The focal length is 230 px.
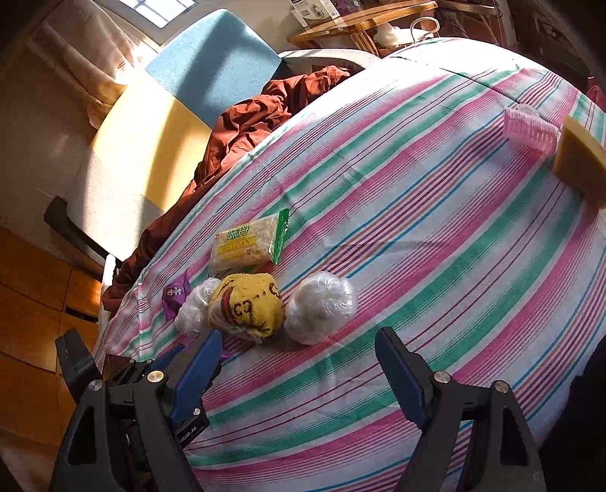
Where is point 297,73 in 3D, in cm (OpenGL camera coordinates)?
(-0.3, 68.9, -63.0)

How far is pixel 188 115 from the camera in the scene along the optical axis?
2.091 feet

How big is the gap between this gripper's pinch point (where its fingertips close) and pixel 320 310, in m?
0.027

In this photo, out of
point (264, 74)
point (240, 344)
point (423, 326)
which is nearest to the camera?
point (423, 326)

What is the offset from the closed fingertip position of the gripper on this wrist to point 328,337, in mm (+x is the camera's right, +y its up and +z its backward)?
(23, -22, -48)

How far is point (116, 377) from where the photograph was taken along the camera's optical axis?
18.1 cm

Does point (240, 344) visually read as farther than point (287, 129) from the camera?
No

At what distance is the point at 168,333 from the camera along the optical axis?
29.3cm

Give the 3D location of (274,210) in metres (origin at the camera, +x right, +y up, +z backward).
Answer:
(-0.028, 0.063, -0.267)

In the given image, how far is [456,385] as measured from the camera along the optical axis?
6.1cm

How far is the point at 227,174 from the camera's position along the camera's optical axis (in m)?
0.369

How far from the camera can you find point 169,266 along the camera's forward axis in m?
0.355

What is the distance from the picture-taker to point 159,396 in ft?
0.198

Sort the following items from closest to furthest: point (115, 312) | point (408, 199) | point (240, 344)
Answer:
point (408, 199) < point (240, 344) < point (115, 312)

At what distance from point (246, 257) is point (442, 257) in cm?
18.3

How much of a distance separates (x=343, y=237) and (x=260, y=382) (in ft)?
0.501

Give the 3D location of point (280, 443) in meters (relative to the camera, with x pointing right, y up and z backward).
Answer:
(-0.015, -0.155, -0.156)

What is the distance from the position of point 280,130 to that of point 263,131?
0.146 metres

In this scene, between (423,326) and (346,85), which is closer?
(423,326)

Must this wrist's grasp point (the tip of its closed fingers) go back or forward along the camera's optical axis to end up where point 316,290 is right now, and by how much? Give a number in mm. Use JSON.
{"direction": "forward", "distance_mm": 25}

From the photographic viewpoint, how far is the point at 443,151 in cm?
17.8

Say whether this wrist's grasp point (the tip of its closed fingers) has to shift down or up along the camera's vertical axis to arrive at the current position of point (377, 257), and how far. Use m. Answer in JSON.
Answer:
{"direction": "up", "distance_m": 0.042}

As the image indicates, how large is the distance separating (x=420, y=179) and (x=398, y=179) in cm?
2.2

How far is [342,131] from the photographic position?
260mm

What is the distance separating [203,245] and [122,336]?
335 mm

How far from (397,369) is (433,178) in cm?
17.5

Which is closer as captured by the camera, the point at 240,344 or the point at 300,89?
the point at 240,344
